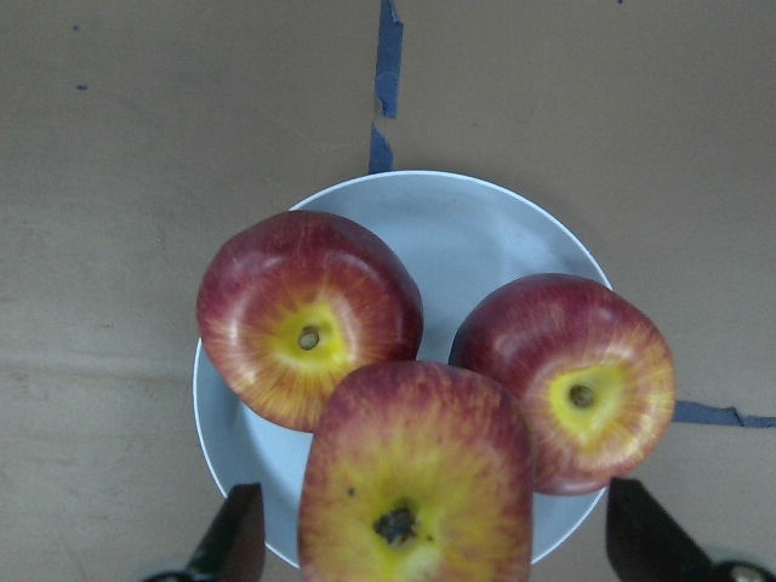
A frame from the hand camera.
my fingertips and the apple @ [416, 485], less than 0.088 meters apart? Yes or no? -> yes
